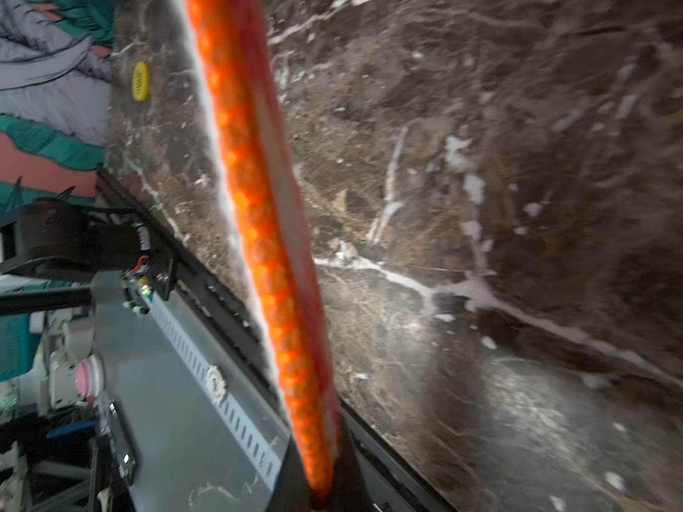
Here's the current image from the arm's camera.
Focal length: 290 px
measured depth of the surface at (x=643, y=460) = 5 inches.
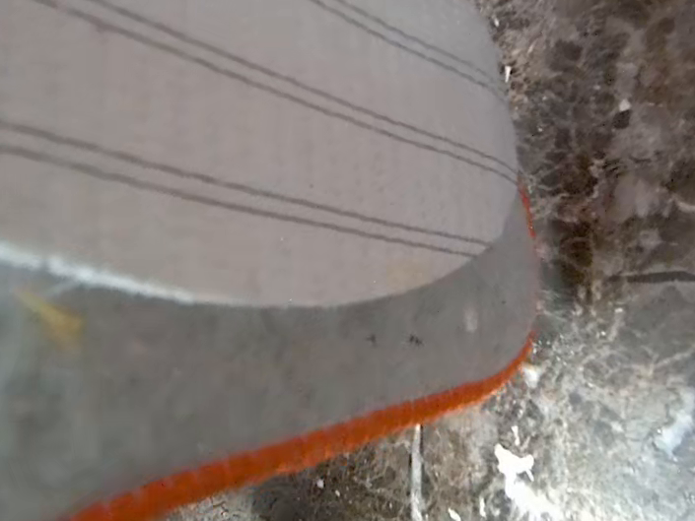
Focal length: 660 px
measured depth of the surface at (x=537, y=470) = 7 inches.
